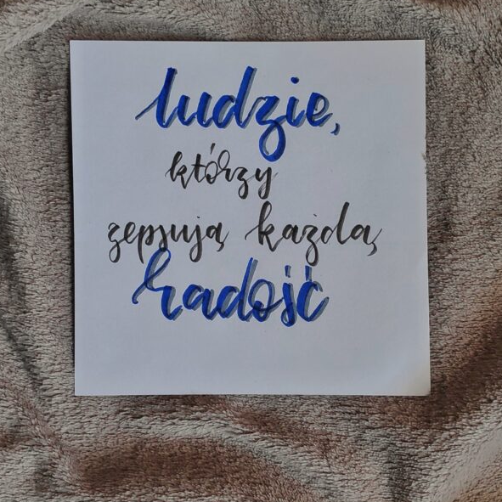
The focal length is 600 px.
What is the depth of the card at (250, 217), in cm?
15.1
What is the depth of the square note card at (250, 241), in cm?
15.1
